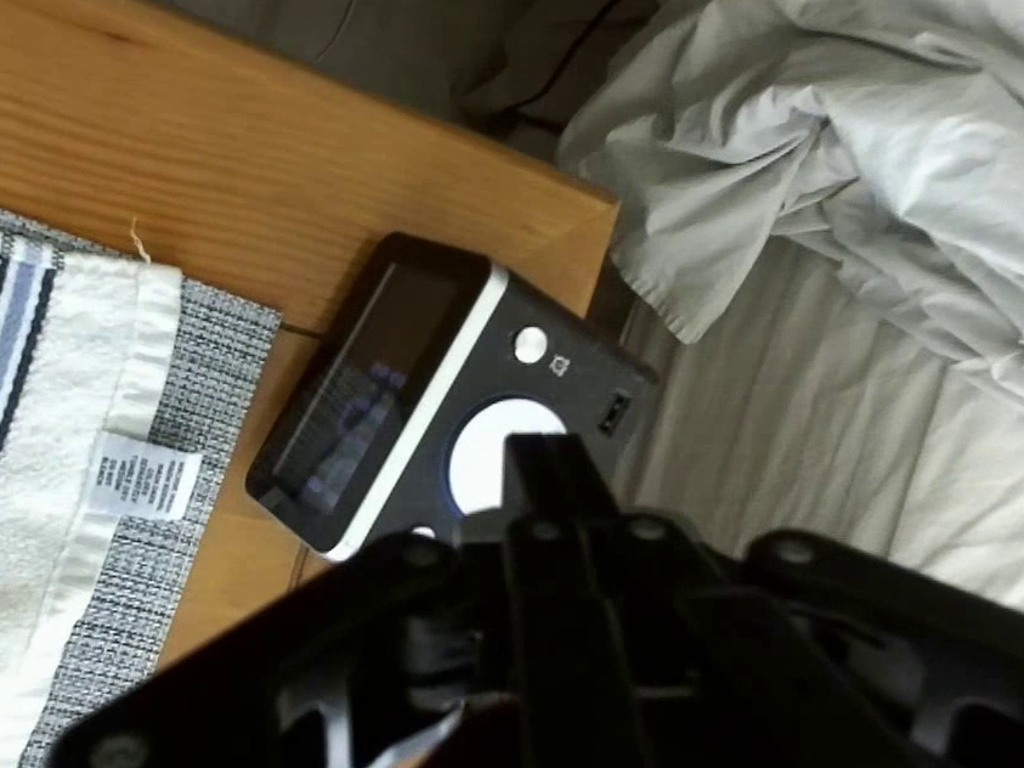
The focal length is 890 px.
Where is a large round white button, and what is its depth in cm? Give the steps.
Pixel: (482, 480)
Endpoints: (453, 497), (538, 402)
Span in the image = √((538 - 453)² + (497 - 402)²) = 127 px
Real span ≈ 3.6 cm
Depth = focal length × real span / span in the image = 890 × 3.6 / 127 = 25.2 cm
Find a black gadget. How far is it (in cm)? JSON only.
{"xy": [456, 365], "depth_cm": 24.1}
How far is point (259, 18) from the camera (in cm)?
86.5
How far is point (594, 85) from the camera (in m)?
0.787
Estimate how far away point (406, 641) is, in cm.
11.6
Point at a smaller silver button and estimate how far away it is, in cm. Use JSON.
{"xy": [531, 343], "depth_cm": 24.8}
